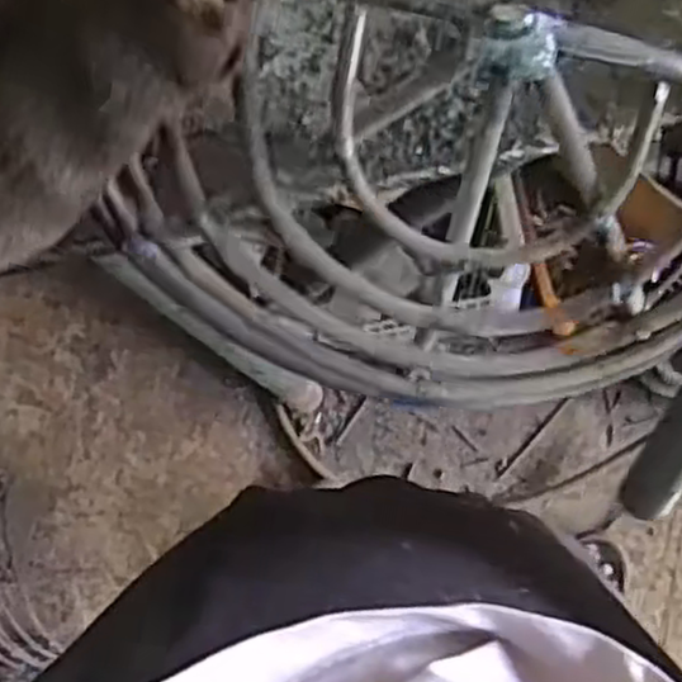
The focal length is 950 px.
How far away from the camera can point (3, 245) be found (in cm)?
22.7

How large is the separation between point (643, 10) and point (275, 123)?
0.167m

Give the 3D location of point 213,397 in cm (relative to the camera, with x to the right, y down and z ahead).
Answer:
(-17.1, 8.3, 134.1)

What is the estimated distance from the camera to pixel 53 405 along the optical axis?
137.6cm

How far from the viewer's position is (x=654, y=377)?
121.6cm

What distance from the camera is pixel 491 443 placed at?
4.159 ft

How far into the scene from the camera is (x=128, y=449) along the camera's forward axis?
4.414ft

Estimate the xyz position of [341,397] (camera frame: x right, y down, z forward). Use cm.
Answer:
(0.4, 8.0, 130.1)

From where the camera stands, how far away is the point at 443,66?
43.2cm

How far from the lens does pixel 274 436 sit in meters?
1.322

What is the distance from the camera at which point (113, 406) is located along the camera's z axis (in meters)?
1.367

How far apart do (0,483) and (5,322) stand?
22.8cm

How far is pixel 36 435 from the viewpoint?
1.381 meters

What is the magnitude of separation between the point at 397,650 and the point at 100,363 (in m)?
1.176

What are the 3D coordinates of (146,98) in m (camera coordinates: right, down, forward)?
(-0.036, -0.045, 0.199)
